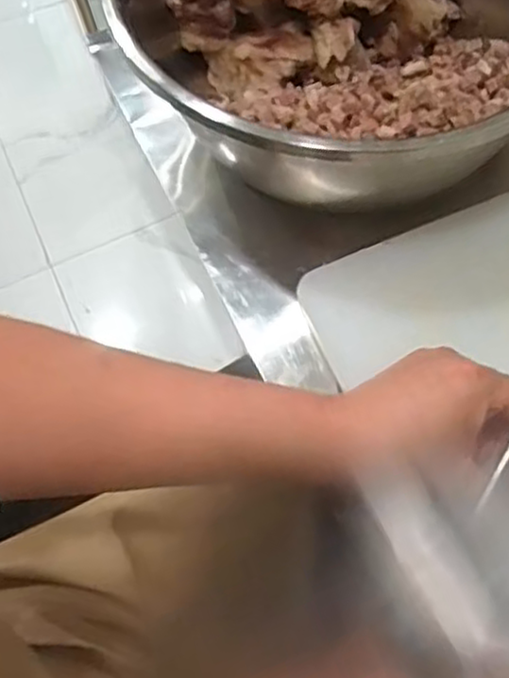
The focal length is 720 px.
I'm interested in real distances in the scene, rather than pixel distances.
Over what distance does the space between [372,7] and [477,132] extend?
0.23 meters

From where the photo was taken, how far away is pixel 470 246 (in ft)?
1.67

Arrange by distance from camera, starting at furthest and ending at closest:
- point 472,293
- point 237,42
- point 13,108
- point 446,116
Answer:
point 13,108
point 237,42
point 472,293
point 446,116

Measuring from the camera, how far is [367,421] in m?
0.39

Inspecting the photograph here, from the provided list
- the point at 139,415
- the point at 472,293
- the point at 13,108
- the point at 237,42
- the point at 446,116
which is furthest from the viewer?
the point at 13,108

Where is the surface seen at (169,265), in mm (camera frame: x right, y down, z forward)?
(-180, -161, 1581)

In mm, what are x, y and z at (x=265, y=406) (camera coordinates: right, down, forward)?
(7, 36, 394)

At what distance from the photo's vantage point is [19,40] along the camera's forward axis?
2152 millimetres

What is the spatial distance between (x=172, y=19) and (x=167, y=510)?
40.0 centimetres

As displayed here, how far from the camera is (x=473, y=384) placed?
1.231 ft

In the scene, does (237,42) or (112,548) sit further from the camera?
(237,42)

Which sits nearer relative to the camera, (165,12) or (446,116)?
(446,116)

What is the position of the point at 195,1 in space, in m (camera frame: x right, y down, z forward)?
(-0.048, -0.274, 0.576)

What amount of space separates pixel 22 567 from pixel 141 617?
8.7 centimetres

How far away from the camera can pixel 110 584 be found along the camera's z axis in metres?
0.52

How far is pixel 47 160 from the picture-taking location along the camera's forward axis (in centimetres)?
177.3

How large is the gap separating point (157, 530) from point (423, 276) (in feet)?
0.88

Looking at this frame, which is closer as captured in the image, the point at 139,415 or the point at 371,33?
the point at 139,415

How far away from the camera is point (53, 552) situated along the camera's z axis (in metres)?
0.52

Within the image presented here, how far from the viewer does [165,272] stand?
158.3cm

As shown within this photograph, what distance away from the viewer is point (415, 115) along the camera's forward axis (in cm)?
47.3

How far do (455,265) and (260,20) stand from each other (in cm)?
26.0
